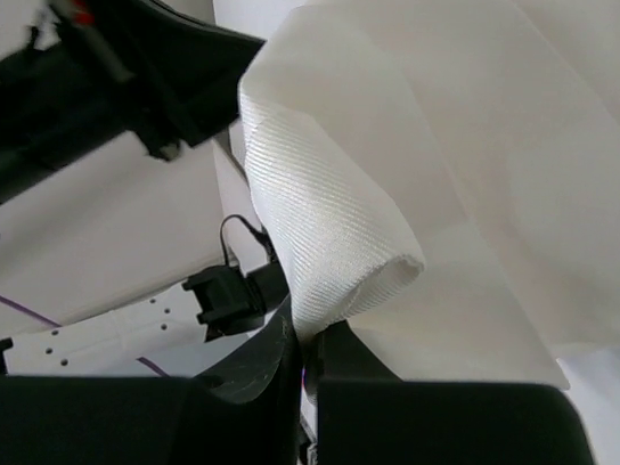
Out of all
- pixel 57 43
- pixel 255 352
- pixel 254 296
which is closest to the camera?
pixel 255 352

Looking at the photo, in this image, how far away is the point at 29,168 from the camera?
0.256 meters

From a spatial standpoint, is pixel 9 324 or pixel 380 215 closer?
pixel 380 215

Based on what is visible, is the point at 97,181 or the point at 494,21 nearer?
the point at 494,21

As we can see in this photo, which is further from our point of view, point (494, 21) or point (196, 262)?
point (196, 262)

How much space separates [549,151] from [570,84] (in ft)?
0.094

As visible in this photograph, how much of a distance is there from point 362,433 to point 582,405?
0.285 meters

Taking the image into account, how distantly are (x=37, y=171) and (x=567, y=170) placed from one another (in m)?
0.278

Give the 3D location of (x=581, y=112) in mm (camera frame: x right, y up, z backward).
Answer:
(116, 51, -184)

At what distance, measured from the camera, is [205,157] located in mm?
786

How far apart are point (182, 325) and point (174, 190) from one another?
339mm

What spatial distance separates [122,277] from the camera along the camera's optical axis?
83.0cm

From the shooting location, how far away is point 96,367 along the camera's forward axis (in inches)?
18.69

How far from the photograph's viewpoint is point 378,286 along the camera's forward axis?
0.107 metres

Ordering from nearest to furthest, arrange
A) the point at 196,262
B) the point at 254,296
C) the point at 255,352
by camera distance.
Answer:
the point at 255,352
the point at 254,296
the point at 196,262

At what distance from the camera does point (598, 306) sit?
0.204 meters

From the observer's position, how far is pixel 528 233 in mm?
210

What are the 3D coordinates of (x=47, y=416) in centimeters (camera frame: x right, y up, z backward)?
(-1.9, -1.3, -3.3)

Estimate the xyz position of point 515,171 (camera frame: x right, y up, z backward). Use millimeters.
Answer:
(96, 29, -204)

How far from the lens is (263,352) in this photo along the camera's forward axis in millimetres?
91

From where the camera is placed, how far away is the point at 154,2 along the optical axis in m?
0.238

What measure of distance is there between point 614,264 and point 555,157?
5.5 centimetres
